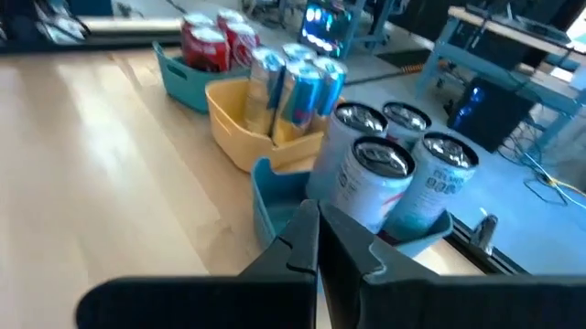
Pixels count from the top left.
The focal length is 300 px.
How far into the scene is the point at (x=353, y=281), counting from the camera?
6.8 cm

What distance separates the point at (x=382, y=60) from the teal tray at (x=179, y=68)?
368.2 cm

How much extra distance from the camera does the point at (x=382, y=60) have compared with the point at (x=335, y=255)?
363.5 cm

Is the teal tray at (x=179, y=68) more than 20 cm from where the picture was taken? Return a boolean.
true

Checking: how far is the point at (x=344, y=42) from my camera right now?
327.2 cm

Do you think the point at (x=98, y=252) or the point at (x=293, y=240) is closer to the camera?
the point at (x=293, y=240)

